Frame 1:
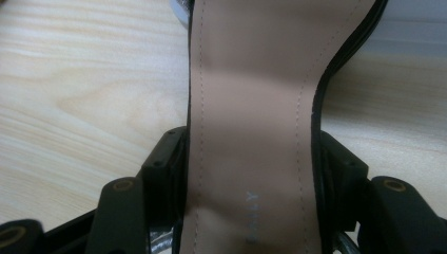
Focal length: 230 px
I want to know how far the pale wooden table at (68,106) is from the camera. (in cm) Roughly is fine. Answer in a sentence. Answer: It's roughly 15cm from the lens.
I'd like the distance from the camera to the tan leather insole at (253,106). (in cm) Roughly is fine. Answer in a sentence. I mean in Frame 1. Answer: The depth is 8cm.
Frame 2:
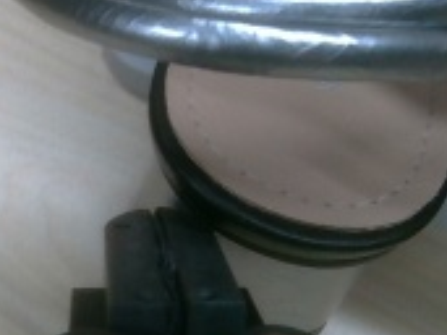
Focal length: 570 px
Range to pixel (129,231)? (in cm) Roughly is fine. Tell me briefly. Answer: About 10cm.
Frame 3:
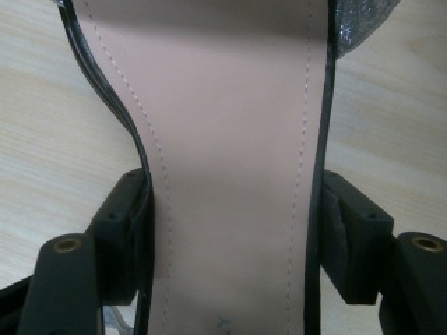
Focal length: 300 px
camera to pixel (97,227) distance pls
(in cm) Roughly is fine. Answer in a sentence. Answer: Pixel (97,227) sits about 7cm away.
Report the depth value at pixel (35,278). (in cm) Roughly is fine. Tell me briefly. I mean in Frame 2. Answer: Maybe 15cm.
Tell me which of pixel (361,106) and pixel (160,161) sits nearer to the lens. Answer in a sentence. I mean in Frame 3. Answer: It looks like pixel (160,161) is nearer.
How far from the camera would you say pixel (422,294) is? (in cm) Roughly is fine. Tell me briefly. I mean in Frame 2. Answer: Around 17cm.
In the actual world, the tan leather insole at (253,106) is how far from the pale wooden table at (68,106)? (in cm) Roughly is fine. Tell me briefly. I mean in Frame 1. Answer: Estimated: 14cm.
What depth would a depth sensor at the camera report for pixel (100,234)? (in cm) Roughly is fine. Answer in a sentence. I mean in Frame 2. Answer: That's 16cm.
